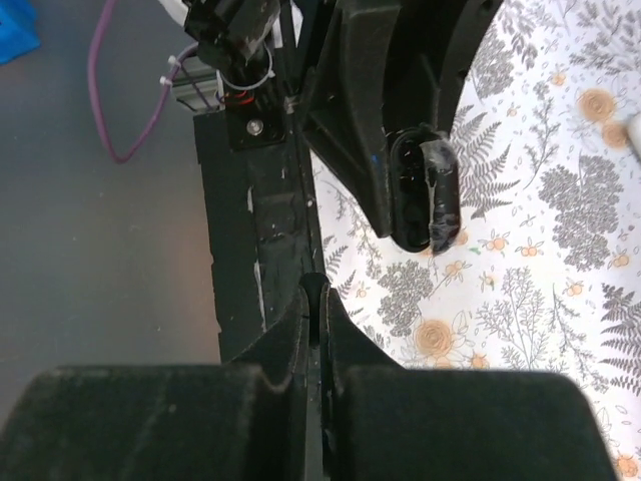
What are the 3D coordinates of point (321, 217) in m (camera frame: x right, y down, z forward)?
(0.000, -0.031, 0.459)

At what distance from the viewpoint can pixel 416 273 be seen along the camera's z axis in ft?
1.449

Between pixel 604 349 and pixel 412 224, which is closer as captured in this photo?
pixel 412 224

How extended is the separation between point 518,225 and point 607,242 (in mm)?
96

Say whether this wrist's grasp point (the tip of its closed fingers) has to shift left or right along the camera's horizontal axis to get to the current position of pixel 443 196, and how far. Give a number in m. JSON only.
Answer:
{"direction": "right", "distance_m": 0.060}

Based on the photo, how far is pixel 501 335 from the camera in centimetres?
42.5

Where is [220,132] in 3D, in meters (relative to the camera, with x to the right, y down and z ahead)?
(-0.124, -0.138, 0.485)

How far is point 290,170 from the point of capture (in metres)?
0.474

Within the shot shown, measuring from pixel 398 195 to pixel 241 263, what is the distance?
29.3 centimetres

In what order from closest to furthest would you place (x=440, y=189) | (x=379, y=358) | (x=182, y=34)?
(x=379, y=358) → (x=440, y=189) → (x=182, y=34)

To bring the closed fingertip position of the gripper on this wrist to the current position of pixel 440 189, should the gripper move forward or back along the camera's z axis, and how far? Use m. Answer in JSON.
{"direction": "forward", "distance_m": 0.038}

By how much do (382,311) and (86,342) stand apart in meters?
0.353

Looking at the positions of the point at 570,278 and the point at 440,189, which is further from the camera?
the point at 570,278

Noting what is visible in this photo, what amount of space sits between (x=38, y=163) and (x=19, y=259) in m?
0.124

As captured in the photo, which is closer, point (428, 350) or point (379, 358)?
point (379, 358)

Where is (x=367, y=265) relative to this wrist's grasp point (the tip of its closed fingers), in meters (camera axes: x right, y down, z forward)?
(0.054, 0.004, 0.298)

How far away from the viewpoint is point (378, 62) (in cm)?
16.3

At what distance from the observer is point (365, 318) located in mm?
440

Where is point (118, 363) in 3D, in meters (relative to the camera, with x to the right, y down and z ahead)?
(-0.239, 0.140, 0.461)

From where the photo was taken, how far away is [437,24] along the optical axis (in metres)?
0.174

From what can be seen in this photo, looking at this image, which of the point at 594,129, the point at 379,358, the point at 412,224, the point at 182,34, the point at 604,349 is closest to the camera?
the point at 379,358

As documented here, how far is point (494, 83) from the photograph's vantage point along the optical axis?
462mm

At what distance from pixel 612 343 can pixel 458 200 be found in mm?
350

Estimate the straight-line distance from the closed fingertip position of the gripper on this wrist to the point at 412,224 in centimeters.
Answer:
8.5

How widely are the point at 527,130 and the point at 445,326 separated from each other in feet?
0.802

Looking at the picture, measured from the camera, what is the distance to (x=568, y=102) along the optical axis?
1.481ft

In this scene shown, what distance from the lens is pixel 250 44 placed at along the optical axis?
1.244ft
